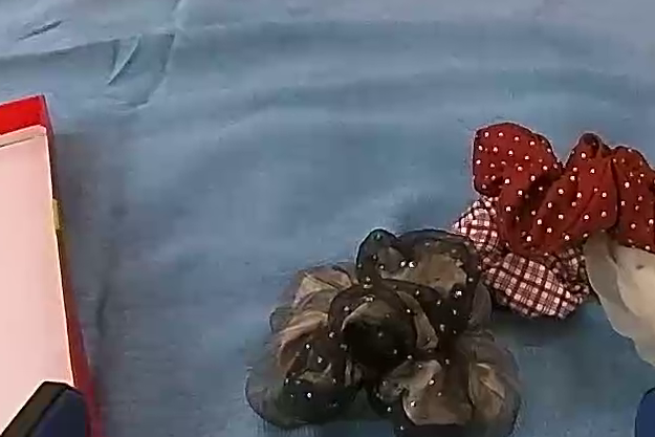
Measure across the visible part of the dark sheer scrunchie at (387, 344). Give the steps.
True size ~ 9.1 cm
Edge pixels: (275, 309), (513, 361)
Size in pixels = sqrt((513 - 275)**2 + (361 - 309)**2) = 244 px
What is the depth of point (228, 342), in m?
0.265
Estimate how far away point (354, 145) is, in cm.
36.5
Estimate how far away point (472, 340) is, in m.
0.227
